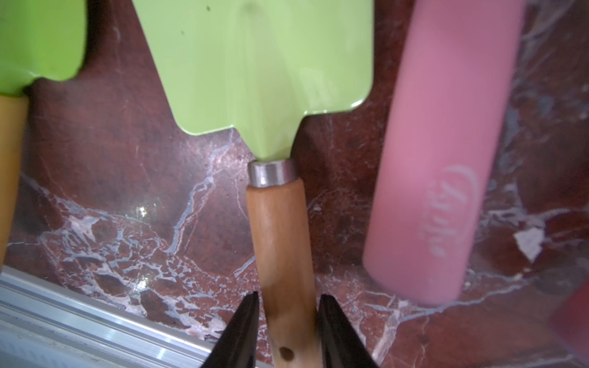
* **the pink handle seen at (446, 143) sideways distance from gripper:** 4 cm right
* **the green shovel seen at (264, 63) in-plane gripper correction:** 1 cm left / 9 cm up
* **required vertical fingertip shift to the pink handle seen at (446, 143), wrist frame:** 7 cm up
